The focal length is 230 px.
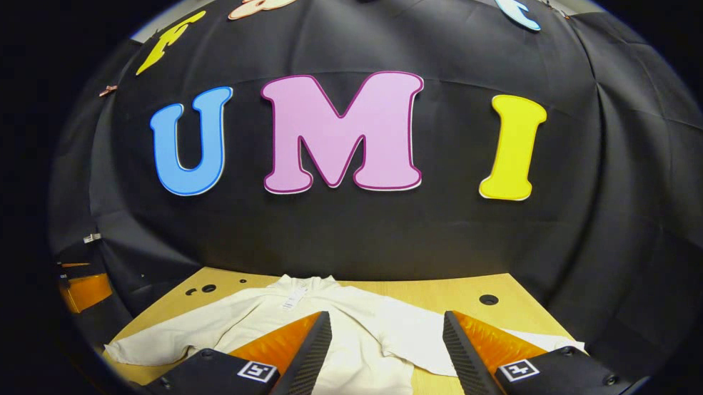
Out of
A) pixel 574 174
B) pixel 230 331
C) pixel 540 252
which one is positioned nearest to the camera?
pixel 230 331

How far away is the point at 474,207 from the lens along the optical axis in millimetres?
522

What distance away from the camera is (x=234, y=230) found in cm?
61.9

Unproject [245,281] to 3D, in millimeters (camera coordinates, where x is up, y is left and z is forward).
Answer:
(-299, 357, 647)

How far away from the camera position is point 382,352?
1.096 feet

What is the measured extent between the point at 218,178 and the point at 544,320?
91.7 centimetres

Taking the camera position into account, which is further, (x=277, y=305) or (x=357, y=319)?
(x=277, y=305)

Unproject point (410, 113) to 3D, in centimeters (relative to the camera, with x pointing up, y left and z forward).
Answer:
(21.6, -12.5, 47.4)

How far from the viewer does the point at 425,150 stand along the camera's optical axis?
0.496 m

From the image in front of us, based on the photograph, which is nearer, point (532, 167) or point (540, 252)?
point (532, 167)

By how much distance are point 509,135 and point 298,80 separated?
1.747 feet

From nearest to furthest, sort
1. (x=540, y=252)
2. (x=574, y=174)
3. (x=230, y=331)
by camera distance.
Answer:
(x=230, y=331) < (x=574, y=174) < (x=540, y=252)

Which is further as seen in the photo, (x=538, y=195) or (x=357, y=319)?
(x=538, y=195)

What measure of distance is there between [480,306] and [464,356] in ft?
1.642

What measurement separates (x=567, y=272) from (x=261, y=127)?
106.4cm

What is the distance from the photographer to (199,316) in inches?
16.47

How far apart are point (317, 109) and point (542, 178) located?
0.622 metres

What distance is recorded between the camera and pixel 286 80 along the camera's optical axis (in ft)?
1.551

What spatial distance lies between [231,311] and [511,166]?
2.721ft

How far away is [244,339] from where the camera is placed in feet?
1.200

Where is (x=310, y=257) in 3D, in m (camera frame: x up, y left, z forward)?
(-0.193, 0.120, 0.630)

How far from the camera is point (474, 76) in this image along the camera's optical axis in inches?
16.88

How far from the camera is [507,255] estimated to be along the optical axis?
0.555 m
